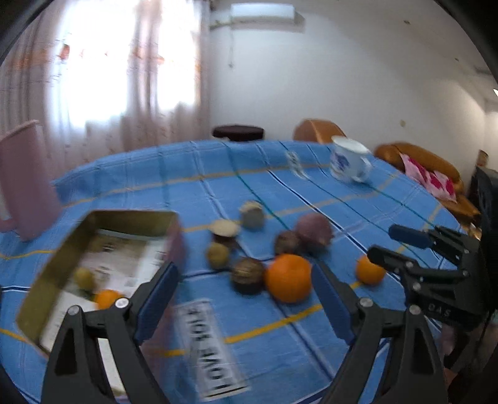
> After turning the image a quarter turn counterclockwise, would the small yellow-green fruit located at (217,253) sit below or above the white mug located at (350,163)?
Below.
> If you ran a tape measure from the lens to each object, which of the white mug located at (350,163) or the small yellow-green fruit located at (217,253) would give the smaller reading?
The small yellow-green fruit.
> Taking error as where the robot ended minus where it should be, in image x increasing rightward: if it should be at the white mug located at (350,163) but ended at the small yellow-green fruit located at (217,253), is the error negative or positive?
Negative.
